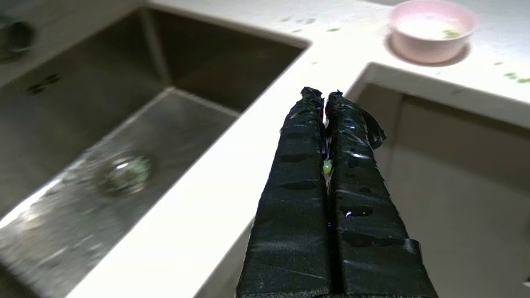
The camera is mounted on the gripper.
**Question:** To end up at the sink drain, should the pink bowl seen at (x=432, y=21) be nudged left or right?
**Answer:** left

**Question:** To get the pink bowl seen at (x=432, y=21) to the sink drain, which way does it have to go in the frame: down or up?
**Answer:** down

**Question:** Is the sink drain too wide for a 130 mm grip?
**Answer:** no

